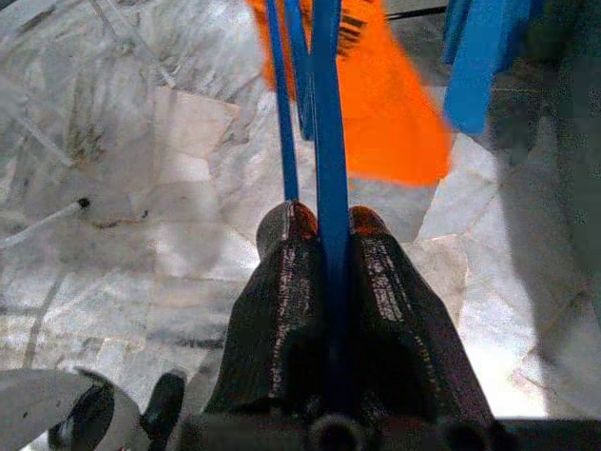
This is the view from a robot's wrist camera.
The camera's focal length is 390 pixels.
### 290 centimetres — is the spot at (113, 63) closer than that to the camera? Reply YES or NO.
YES.

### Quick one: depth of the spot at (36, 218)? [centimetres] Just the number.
107.1

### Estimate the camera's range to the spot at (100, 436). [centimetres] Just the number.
48.1

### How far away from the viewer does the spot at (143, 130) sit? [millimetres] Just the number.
1135

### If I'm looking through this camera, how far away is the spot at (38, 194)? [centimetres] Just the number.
110.6

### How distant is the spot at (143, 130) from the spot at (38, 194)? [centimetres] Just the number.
35.1

